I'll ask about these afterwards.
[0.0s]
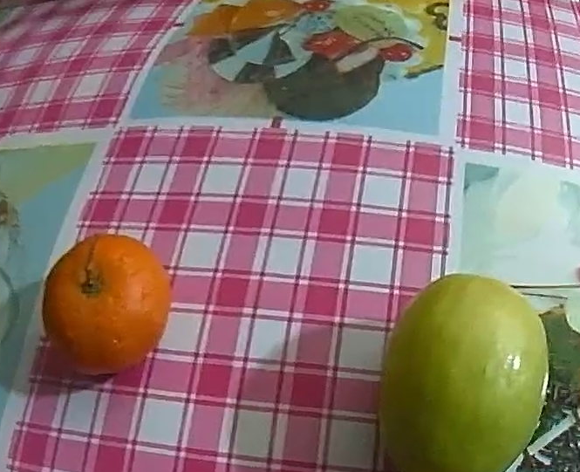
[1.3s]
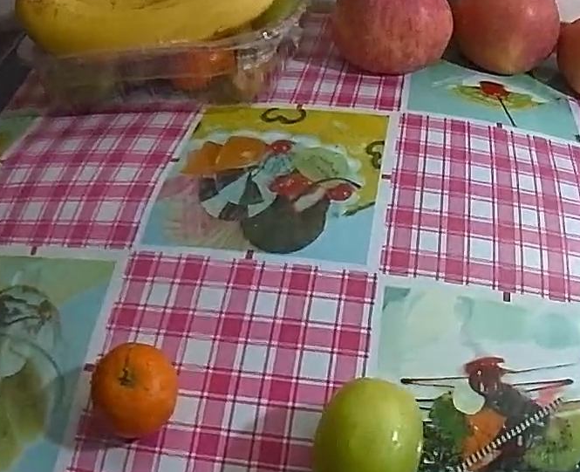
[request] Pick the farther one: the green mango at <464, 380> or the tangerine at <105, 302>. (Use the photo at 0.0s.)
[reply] the tangerine
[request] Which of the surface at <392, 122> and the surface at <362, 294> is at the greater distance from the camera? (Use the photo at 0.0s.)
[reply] the surface at <392, 122>
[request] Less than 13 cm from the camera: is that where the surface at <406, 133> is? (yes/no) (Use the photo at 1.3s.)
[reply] no
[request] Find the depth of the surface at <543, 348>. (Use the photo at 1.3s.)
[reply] 21.8 cm
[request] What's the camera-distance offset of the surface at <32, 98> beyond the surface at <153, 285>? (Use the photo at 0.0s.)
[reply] 7.7 cm
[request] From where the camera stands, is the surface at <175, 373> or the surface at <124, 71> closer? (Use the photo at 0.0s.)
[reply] the surface at <175, 373>
